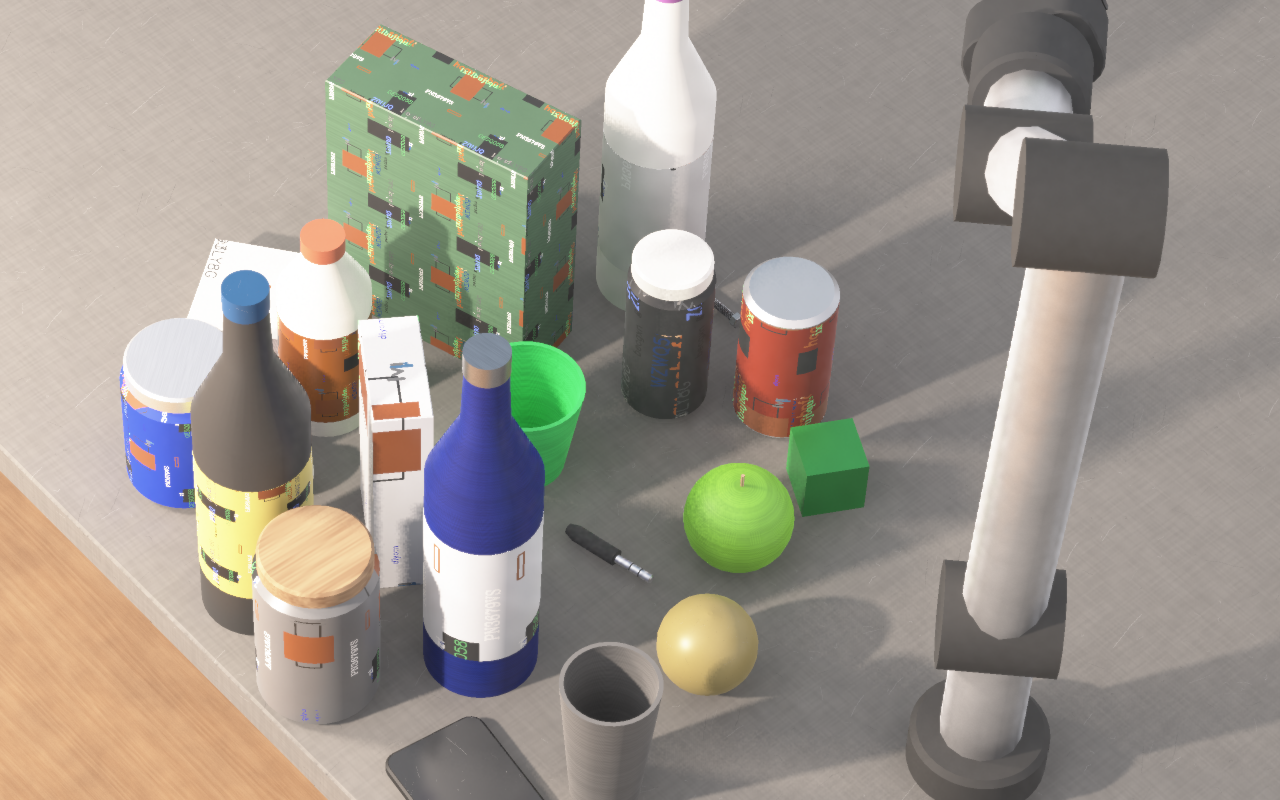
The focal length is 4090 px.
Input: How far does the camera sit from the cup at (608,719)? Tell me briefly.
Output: The cup at (608,719) sits about 262cm away.
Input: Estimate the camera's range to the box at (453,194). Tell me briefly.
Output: Looks like 275cm.
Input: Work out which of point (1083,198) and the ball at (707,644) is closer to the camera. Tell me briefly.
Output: Should be point (1083,198).
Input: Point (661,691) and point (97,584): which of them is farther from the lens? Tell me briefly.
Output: That would be point (97,584).
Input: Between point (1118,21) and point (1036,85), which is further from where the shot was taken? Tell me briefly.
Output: Point (1118,21), it's more distant.
